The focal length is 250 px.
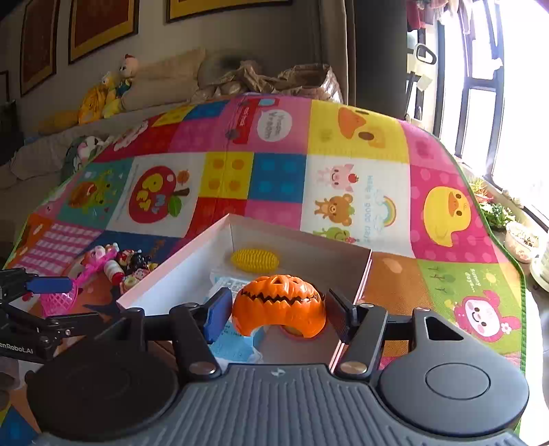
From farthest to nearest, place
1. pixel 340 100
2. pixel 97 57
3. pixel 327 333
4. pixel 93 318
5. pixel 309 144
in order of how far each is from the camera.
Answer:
pixel 97 57, pixel 340 100, pixel 309 144, pixel 327 333, pixel 93 318

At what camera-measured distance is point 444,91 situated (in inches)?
98.69

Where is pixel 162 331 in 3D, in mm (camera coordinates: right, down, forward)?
(-41, 35, 79)

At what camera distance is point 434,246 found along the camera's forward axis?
0.408 metres

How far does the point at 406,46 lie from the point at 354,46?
1.129ft

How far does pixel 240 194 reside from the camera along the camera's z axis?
18.58 inches

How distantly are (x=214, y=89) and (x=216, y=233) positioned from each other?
0.645 meters

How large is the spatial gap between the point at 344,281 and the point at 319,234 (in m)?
0.150

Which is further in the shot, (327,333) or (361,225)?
(361,225)

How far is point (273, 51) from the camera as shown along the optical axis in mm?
1042

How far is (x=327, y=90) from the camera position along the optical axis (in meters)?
0.614

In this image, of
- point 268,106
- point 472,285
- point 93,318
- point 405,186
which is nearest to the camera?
point 93,318

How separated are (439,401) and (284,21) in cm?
143.2

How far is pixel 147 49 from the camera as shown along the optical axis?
107.3cm

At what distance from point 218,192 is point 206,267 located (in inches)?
7.61

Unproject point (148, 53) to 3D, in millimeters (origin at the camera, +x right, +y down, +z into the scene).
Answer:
(-761, -1055, 1082)

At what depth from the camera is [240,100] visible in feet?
1.821

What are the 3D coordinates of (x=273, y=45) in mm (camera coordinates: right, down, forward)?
(-20, -933, 1028)

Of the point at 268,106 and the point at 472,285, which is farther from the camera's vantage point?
the point at 268,106

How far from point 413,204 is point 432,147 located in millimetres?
144

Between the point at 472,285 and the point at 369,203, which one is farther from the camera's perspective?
the point at 369,203

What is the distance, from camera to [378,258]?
373mm

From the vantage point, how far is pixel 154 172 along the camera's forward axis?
0.505 meters
